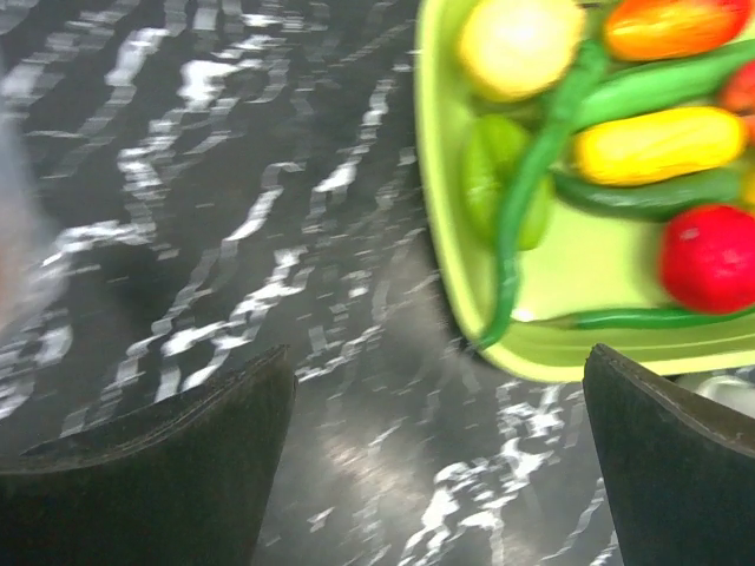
In the photo, the green chili at [584, 76] is found to the right of the gripper.
The gap between the jaw tips and the green pod at [657, 201] is about 0.273 m.
Measured against the claw, the lime-green tray at [588, 270] lies right.
In the pointing direction, the distance still to close between the jaws and the green chili at [584, 76] is 0.250 m.
Measured along the approach axis, the fingertips are short of the lime-green tray at [588, 270] by 0.172 m.
The TCP must translate sideways to align with the red fruit at [716, 258], by 0.174 m right.
Along where the gripper points, the separation between its tips and the red fruit at [716, 258] is 0.135 m.
